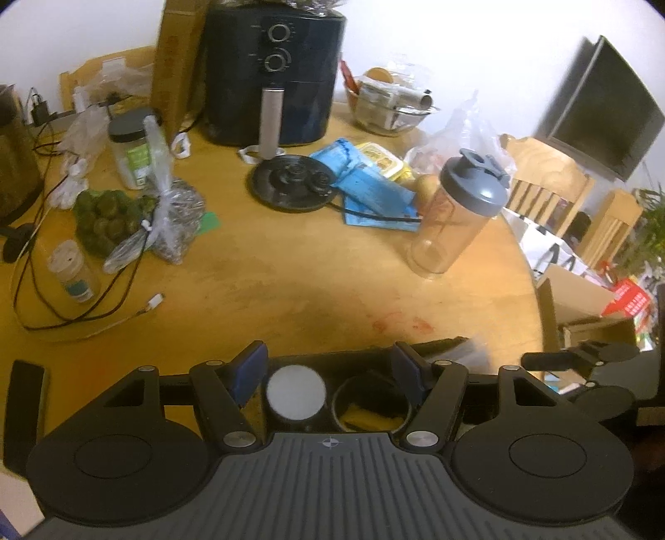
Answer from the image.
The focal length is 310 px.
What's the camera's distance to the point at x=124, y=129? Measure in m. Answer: approximately 0.365 m
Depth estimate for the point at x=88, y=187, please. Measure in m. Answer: approximately 0.434 m
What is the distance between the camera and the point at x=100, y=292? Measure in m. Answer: approximately 0.337 m
